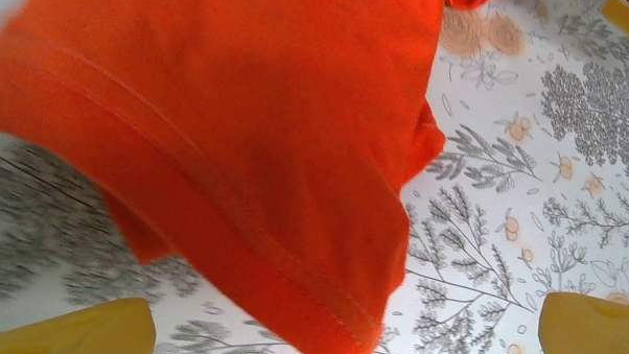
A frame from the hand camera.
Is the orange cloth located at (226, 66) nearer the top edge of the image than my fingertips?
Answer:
yes
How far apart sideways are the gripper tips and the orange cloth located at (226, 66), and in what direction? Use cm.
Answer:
left by 4.7
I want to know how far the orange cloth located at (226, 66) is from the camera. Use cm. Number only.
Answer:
16.3
